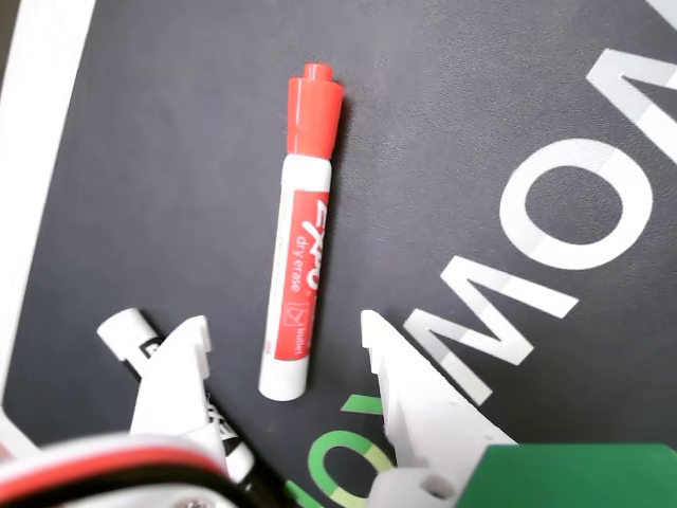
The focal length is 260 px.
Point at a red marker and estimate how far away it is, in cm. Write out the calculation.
Pixel: (298, 266)
Edge pixels: (283, 400), (318, 64)
Size in pixels = √((318 - 283)² + (400 - 64)²) = 338 px
Real size ≈ 15.7 cm
Distance from the camera = focal length · real size / size in pixels = 260 · 15.7 / 338 = 12.1 cm
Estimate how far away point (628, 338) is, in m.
0.094
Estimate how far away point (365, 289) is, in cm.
12.9
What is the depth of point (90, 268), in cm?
18.8
